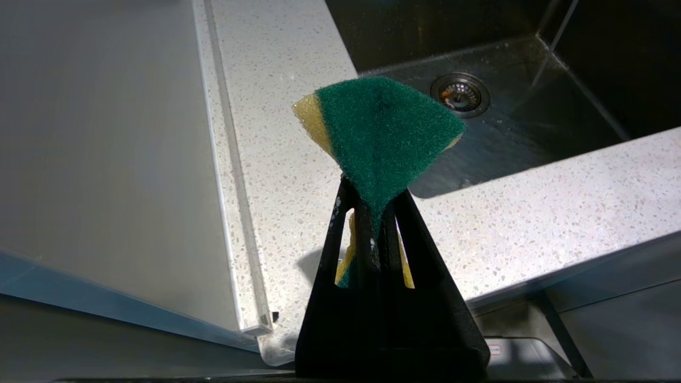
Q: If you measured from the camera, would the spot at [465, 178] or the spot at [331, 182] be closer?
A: The spot at [331, 182].
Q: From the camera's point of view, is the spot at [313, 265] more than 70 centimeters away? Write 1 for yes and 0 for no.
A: 0
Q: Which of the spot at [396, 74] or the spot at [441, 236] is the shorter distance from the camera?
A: The spot at [441, 236].
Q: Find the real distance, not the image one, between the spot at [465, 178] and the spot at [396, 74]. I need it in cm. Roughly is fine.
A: 27 centimeters.
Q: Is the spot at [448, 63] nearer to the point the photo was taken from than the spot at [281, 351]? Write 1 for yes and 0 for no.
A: 0
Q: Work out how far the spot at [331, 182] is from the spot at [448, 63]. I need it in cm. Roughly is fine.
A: 52 centimeters.
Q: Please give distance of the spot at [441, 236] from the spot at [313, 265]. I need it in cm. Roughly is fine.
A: 12 centimeters.
